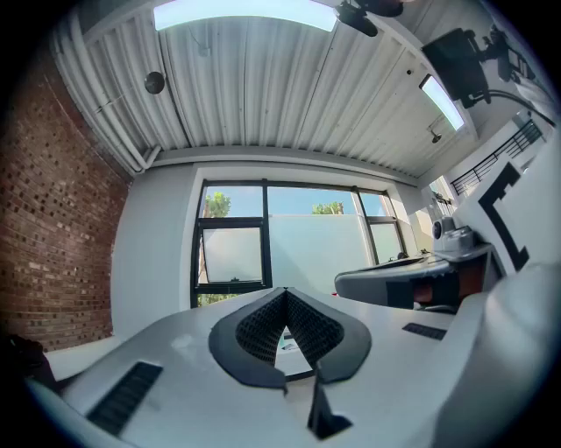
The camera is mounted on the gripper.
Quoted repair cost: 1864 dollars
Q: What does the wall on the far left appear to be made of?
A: Reddish-brown brick.
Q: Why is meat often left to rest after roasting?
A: Resting lets the juices settle so that less runs out when the meat is cut.
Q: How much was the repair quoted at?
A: The repair was quoted at 1864 dollars.
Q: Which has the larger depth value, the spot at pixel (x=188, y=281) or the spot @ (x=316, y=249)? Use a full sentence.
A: From the camera's viewpoint, the farther of the spot at pixel (x=188, y=281) and the spot @ (x=316, y=249) is the spot @ (x=316, y=249).
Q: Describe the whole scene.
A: A wide, rounded view shows a bright room with a corrugated white ceiling, a wall on the left and large windows straight ahead, some of them frosted. Dark gripper fingers with a textured inner surface sit at the bottom centre on a pale body. Grey and white equipment stands on the right, and green leaves and blue sky show through the clear panes.
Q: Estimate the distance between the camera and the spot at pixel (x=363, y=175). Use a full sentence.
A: From the viewpoint of this photo, the spot at pixel (x=363, y=175) is 2.07 meters away.
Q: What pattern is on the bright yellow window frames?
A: The window frames are dark, not yellow.
